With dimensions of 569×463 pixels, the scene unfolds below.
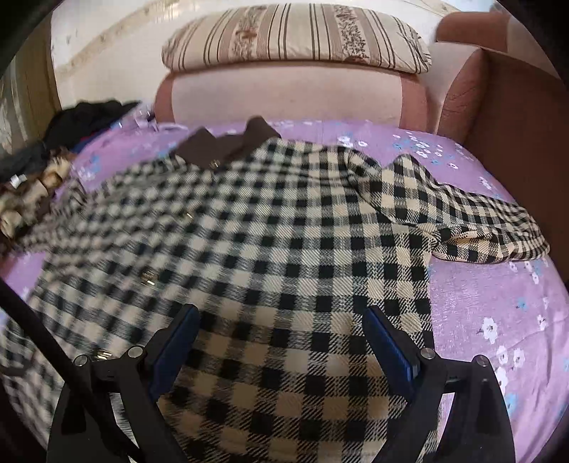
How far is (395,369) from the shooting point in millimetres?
70

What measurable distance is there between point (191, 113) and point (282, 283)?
0.577m

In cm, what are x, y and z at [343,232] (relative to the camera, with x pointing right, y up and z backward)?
(5.6, 1.2, -19.1)

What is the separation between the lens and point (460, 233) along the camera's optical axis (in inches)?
6.10

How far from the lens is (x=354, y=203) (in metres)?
0.209

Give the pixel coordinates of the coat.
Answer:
(249,232)

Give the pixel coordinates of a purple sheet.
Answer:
(498, 285)

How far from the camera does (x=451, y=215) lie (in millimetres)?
201

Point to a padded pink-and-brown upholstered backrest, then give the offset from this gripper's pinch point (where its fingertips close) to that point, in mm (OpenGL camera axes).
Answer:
(285, 96), offset (10, 411, -330)

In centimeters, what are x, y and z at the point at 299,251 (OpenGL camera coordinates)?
(1.6, -0.5, -18.6)

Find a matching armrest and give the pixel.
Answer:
(505, 107)

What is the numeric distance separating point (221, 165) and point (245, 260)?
17.0cm

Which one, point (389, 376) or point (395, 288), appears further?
point (395, 288)

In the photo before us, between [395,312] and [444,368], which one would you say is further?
[395,312]

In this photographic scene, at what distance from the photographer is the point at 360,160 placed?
0.261m

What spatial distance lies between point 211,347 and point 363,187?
20.2cm

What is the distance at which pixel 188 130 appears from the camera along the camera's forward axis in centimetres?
48.8

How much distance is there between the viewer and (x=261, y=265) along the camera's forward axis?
0.592ft

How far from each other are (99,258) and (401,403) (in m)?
0.314

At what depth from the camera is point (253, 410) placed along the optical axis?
0.105 m

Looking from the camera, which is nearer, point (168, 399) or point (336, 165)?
point (168, 399)
